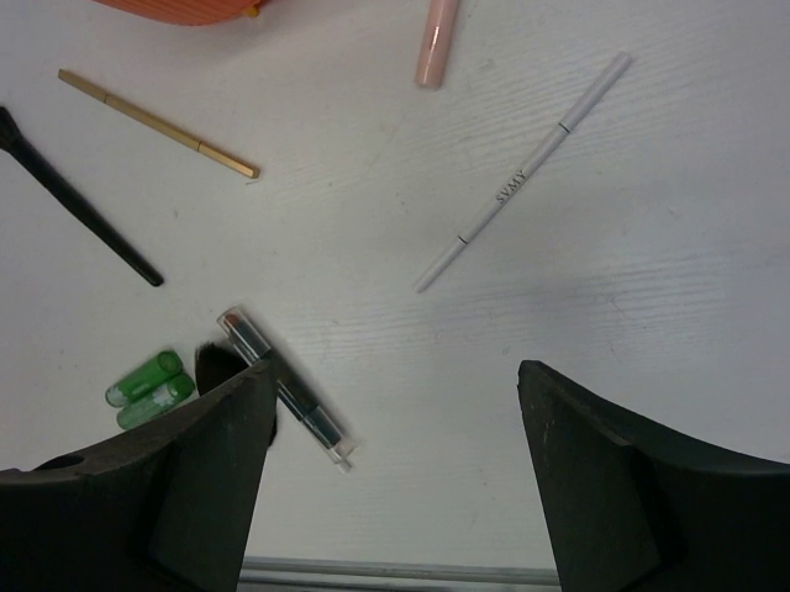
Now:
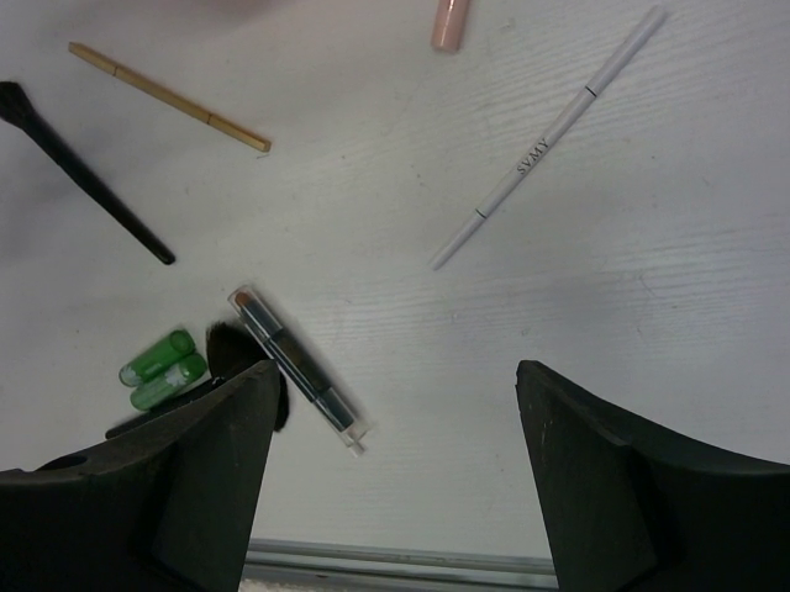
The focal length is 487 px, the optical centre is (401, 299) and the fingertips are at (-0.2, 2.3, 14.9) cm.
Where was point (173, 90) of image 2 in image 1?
[163, 118]
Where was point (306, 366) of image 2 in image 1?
[294, 386]
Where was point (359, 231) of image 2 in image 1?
[346, 255]
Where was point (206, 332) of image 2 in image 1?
[195, 352]
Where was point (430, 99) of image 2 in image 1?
[413, 131]
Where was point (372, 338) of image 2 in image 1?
[359, 358]
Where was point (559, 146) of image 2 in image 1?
[535, 178]
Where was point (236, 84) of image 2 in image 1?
[226, 113]
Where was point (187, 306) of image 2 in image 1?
[175, 327]
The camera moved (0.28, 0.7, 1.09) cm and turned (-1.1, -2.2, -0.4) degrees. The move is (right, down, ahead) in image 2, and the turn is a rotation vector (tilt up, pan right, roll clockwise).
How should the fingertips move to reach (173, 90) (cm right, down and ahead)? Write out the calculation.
Match in image 1: (163, 118)
Lens distortion: small
With the camera's turn undone = (163, 118) rotated by (1.1, 2.2, 0.4) degrees = (185, 109)
Disparity in y = 109 - 90 = 19 px
Pixels from centre = 109 - 299 = -190 px
Depth = (focal length × move down - pixels from centre × move ahead) / disparity = (487 × 0.7 - (-190) × 1.09) / 19 = (340.9 - (-207.1)) / 19 = 548 / 19 = 28.8 cm
Right of the camera ≈ -13.6 cm
Down from the camera ≈ -12.5 cm
Offset = (right, down, depth) - fingertips = (-13.6, -12.5, 28.8) - (-0.2, 2.3, 14.9) = (-13.4, -14.8, 13.9) cm
Would the fingertips close on that exact spot? no
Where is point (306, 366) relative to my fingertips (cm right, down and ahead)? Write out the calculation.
Match in image 1: (294, 386)
Lens distortion: small
With the camera's turn undone = (294, 386) rotated by (1.1, 2.2, 0.4) degrees = (313, 375)
Disparity in y = 375 - 366 = 9 px, too small to triangulate
Depth by eye ≈ 30.5 cm
Right of the camera = (x - centre x) × depth / focal length = (306 - 401) × 30.5 / 487 = -5.9 cm
Down from the camera = (y - centre y) × depth / focal length = (366 - 299) × 30.5 / 487 = 4.2 cm
Offset = (right, down, depth) - fingertips = (-5.9, 4.2, 30.5) - (-0.2, 2.3, 14.9) = (-5.7, 1.9, 15.6) cm
Would the fingertips close on that exact spot? no
